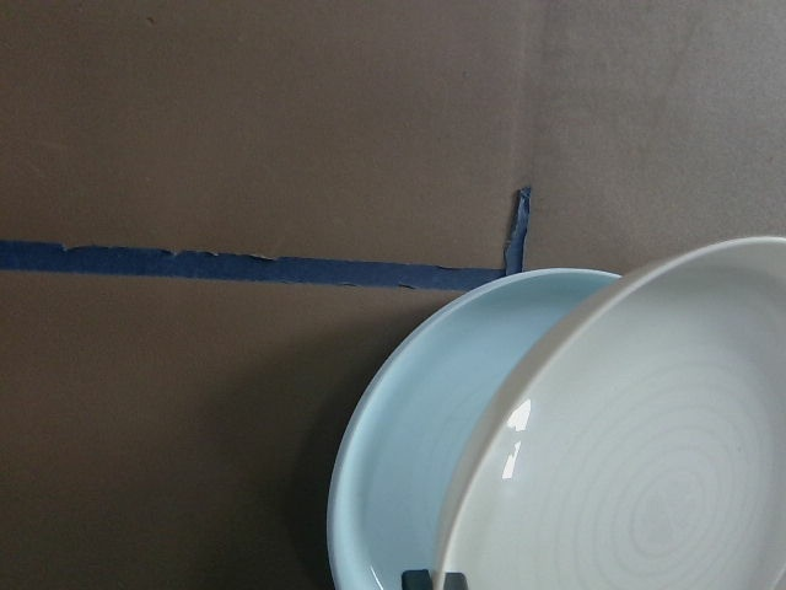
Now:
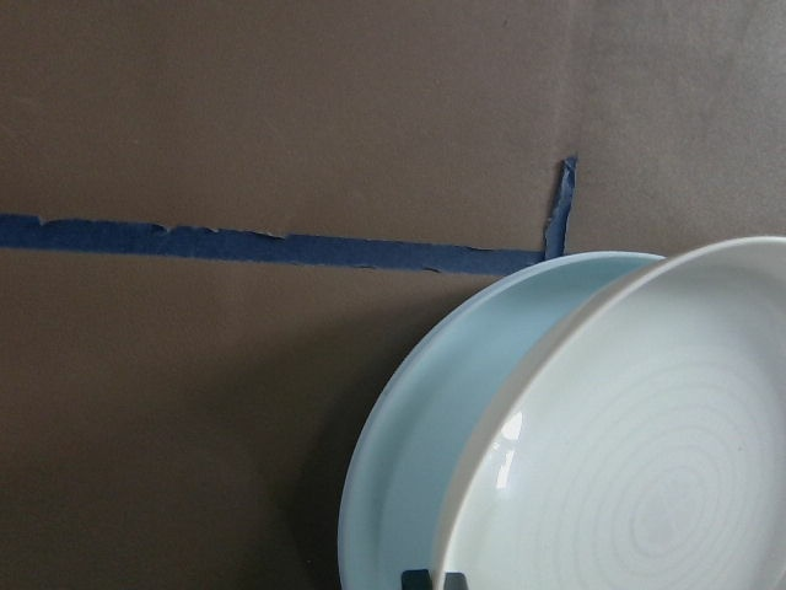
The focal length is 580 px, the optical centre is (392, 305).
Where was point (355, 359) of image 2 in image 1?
[339, 366]
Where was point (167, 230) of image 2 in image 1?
[174, 254]
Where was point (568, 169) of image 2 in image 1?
[523, 197]
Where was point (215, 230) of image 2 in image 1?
[215, 254]
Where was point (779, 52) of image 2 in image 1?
[705, 94]
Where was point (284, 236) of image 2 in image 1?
[275, 258]
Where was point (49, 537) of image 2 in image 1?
[67, 529]
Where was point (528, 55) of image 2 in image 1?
[486, 101]
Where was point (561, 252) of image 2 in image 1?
[520, 270]
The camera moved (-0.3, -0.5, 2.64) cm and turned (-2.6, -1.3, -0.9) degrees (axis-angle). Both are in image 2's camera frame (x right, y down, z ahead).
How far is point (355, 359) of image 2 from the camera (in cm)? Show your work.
In image 1: (339, 366)
Lens distortion: small
Without the rotation = (339, 366) rotated by (2.6, 1.3, 0.9) degrees = (352, 339)
Parallax in y = 339 - 359 = -20 px
Pixels from centre = 339 - 305 = 34 px
Depth = (focal length * move down - pixels from centre * move ahead) / parallax = (580 * (-0.5) - 34 * 2.64) / (-20) = (-290 - 89.76) / (-20) = -379.76 / (-20) = 19.0 cm
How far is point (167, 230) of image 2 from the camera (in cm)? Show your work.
In image 1: (174, 254)
Lens distortion: small
Without the rotation = (174, 254) rotated by (2.6, 1.3, 0.9) degrees = (189, 225)
Parallax in x = 189 - 167 = 22 px
Pixels from centre = 189 - 392 = -203 px
Depth = (focal length * move right - pixels from centre * move ahead) / parallax = (580 * (-0.3) - (-203) * 2.64) / 22 = (-174 - (-535.92)) / 22 = 361.92 / 22 = 16.5 cm
